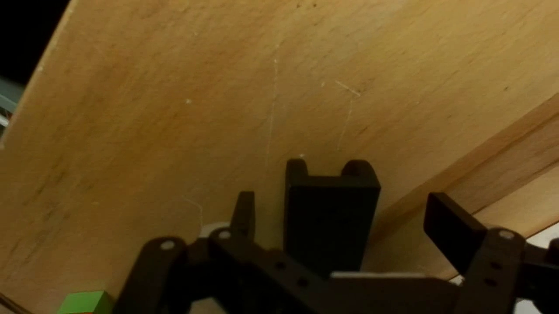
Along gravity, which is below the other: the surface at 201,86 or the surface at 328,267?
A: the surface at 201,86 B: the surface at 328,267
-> A
